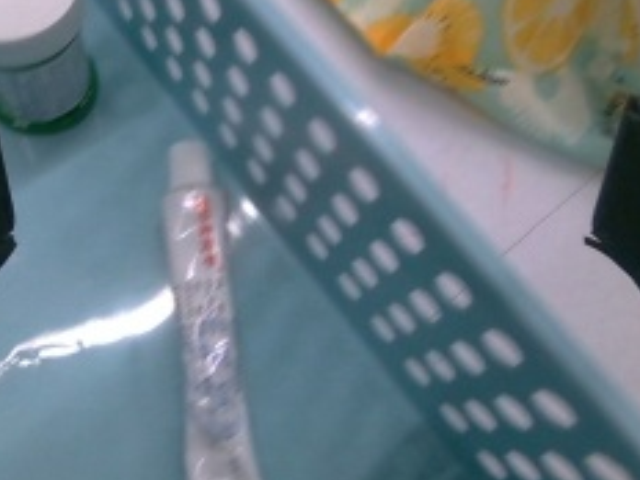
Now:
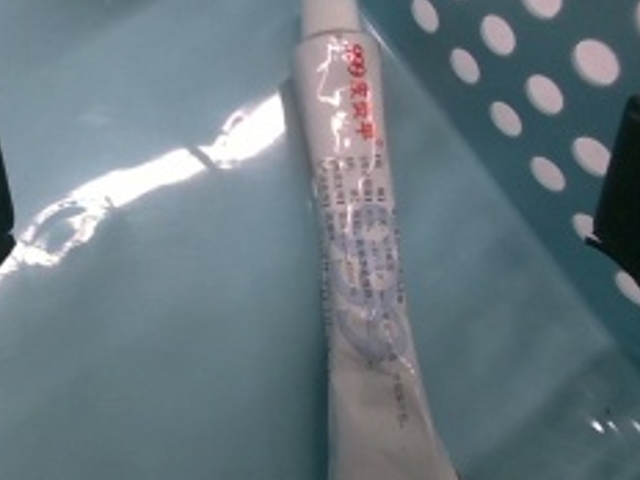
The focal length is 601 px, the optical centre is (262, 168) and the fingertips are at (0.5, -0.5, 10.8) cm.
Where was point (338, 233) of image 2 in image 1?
[187, 341]
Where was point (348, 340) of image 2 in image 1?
[196, 425]
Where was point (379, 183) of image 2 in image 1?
[220, 300]
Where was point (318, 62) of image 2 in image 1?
[177, 209]
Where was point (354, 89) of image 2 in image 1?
[202, 229]
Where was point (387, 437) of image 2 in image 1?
out of view
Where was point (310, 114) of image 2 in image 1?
[171, 250]
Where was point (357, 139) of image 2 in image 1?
[203, 267]
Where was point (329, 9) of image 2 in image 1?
[187, 169]
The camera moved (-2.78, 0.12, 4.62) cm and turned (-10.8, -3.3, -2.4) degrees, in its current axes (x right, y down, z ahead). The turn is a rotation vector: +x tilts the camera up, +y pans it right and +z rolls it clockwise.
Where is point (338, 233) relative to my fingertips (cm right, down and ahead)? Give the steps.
Same point in image 1: (187, 341)
Lens distortion: small
With the camera's turn undone = (187, 341) rotated by (10.8, 3.3, 2.4) degrees = (219, 220)
Disparity in x = 219 - 338 = -119 px
Pixels from centre = 219 - 262 = -43 px
Depth = (focal length × move right - pixels from centre × move ahead) / disparity = (601 × (-2.78) - (-43) × 4.62) / (-119) = (-1670.78 - (-198.66)) / (-119) = -1472.12 / (-119) = 12.4 cm
Right of the camera = (x - centre x) × depth / focal length = (338 - 262) × 12.4 / 601 = 1.6 cm
Down from the camera = (y - centre y) × depth / focal length = (233 - 168) × 12.4 / 601 = 1.3 cm
From the fingertips = (right, down, depth) - fingertips = (1.6, 1.3, 12.4) - (0.5, -0.5, 10.8) = (1.1, 1.8, 1.6) cm
Is that point where the fingertips would close? no
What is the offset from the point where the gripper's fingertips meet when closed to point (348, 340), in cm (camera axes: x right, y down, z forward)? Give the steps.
Same point in image 1: (196, 425)
Lens distortion: small
With the camera's turn undone = (196, 425) rotated by (10.8, 3.3, 2.4) degrees = (226, 297)
Disparity in x = 226 - 348 = -122 px
Pixels from centre = 226 - 262 = -36 px
Depth = (focal length × move right - pixels from centre × move ahead) / disparity = (601 × (-2.78) - (-36) × 4.62) / (-122) = (-1670.78 - (-166.32)) / (-122) = -1504.46 / (-122) = 12.3 cm
Right of the camera = (x - centre x) × depth / focal length = (348 - 262) × 12.3 / 601 = 1.8 cm
Down from the camera = (y - centre y) × depth / focal length = (340 - 168) × 12.3 / 601 = 3.5 cm
From the fingertips = (right, down, depth) - fingertips = (1.8, 3.5, 12.3) - (0.5, -0.5, 10.8) = (1.3, 4.0, 1.5) cm
Is that point where the fingertips would close? no
